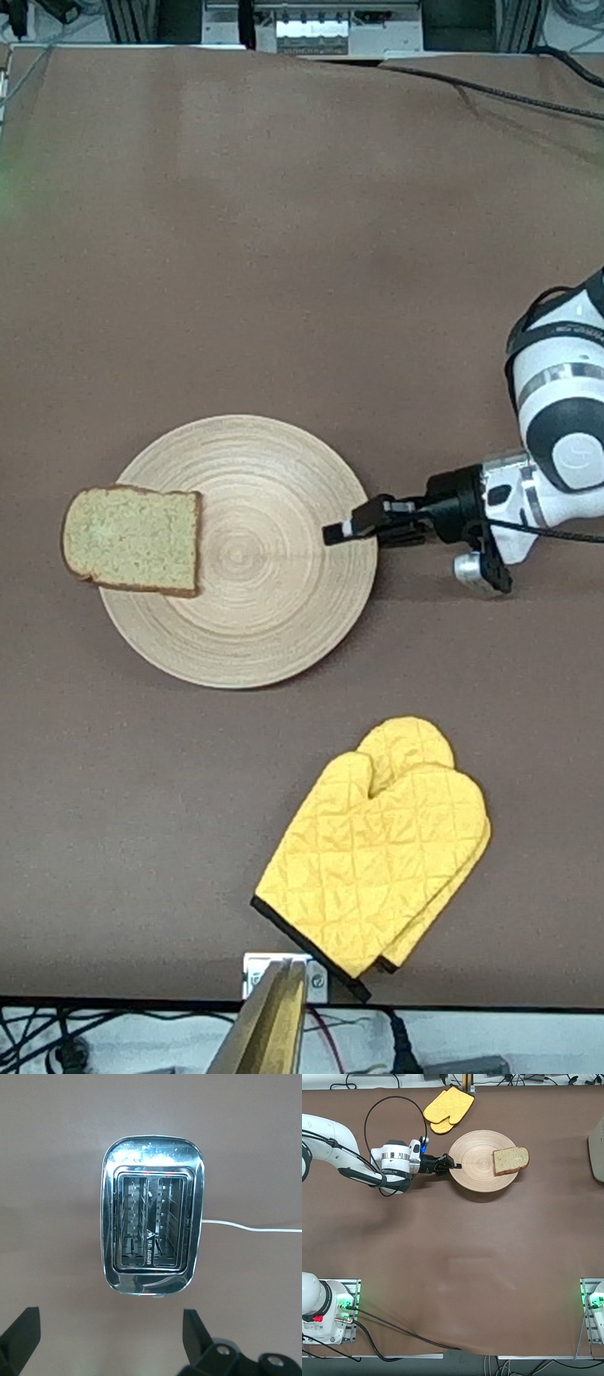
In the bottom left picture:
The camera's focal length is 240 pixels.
To face the toaster at <152, 1221> head-on, the arm should shift in its camera frame up.
In this image, the toaster at <152, 1221> sits on the gripper's right.
Looking down the gripper's axis, the fingertips are behind the toaster at <152, 1221> by 22.7 cm.
